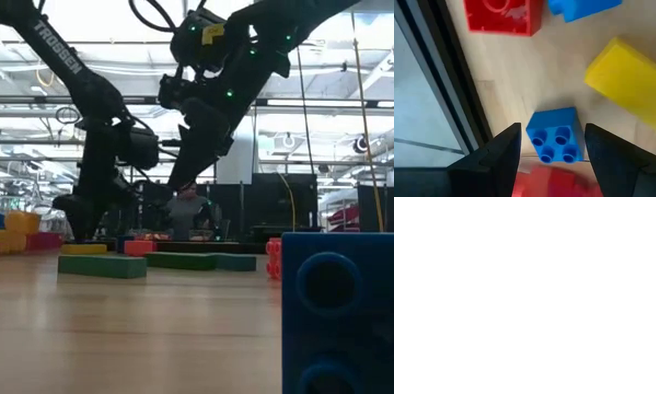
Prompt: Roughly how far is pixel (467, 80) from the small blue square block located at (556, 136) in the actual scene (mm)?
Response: 73 mm

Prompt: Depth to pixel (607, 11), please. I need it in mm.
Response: 78 mm

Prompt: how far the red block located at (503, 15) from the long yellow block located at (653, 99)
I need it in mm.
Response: 81 mm

